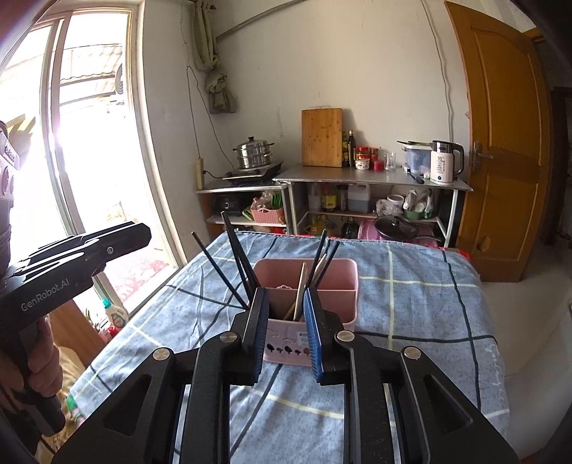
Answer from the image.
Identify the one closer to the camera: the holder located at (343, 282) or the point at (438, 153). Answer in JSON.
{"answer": "holder located at (343, 282)"}
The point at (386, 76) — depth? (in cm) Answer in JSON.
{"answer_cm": 109}
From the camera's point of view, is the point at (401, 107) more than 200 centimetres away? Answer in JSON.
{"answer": false}
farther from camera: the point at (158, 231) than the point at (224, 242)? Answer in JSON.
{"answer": true}
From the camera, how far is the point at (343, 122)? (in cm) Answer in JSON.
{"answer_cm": 139}
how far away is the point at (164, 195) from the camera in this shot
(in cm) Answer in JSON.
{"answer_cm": 132}
